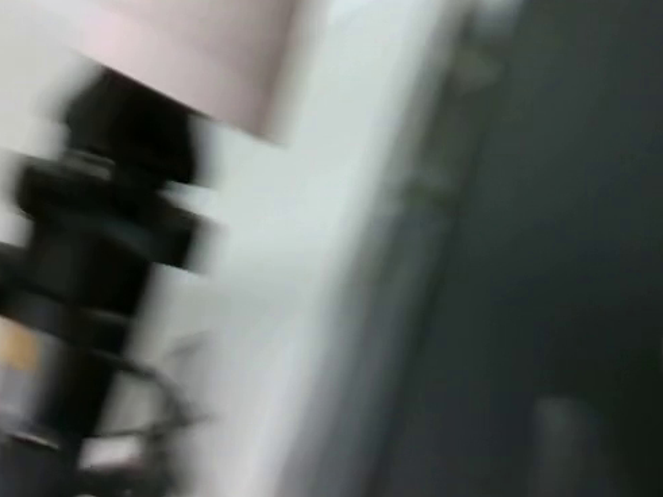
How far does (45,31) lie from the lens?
4.482ft

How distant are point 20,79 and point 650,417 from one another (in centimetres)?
117.0

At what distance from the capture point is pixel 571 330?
1.746 ft

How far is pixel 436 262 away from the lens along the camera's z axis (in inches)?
27.38

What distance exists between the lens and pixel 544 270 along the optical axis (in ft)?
1.89

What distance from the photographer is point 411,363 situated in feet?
2.19

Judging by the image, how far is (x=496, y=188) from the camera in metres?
0.67

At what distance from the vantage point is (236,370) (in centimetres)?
92.2

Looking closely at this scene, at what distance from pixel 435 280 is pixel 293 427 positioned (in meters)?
0.21

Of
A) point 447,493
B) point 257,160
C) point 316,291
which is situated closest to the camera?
point 447,493

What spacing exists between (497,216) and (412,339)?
4.89 inches

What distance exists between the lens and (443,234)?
70.3cm

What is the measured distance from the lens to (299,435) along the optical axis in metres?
0.78

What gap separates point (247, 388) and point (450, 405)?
13.11 inches

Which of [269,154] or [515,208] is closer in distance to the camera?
[515,208]

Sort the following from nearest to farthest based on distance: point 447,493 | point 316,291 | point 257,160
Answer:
point 447,493 < point 316,291 < point 257,160

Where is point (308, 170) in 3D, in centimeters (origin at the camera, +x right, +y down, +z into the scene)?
(-2.8, -9.3, 97.4)

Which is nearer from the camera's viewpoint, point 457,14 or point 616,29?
point 616,29

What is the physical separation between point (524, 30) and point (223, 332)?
1.654 feet

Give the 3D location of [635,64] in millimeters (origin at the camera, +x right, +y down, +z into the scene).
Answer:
(219, -133, 584)

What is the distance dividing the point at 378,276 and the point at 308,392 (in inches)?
5.08

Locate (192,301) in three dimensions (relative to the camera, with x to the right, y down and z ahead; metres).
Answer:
(-0.191, 0.073, 1.128)

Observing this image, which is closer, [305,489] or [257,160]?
[305,489]
